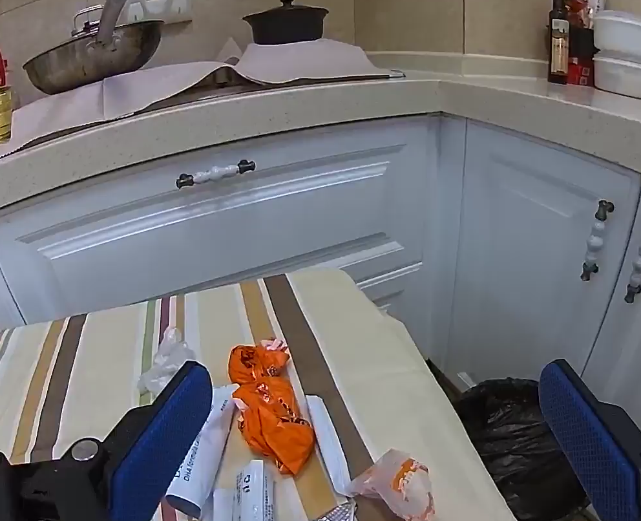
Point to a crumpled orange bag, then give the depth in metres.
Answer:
[269,412], 0.272 metres

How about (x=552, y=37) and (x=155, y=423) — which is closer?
(x=155, y=423)

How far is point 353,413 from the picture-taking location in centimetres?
31.4

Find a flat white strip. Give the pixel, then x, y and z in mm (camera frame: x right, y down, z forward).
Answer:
(331,444), at (5, 134, 271)

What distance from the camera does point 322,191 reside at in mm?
653

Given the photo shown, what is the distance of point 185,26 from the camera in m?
0.89

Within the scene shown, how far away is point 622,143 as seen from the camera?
0.34 m

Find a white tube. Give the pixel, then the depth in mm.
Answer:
[205, 450], 265 mm

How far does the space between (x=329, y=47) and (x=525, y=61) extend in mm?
457

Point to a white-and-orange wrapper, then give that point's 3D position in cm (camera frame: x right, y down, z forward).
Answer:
[405, 483], at (4.6, 13.1, 20.4)

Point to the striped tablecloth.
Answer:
(21, 386)

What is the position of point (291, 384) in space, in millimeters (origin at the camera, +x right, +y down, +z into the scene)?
(-27, 107, 335)

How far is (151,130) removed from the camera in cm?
48.2

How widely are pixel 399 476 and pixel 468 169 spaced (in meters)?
0.58

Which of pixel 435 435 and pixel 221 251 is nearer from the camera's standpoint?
pixel 435 435

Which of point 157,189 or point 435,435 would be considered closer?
point 435,435

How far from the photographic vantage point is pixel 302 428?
0.28 metres

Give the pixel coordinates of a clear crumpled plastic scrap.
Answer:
[169, 353]

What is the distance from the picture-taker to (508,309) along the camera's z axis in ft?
2.15

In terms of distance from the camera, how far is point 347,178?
2.168 feet

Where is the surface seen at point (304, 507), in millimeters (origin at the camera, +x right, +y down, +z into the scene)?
(-17, 173, 243)

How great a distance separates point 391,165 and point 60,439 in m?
0.64

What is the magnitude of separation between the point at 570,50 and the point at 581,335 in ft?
2.10
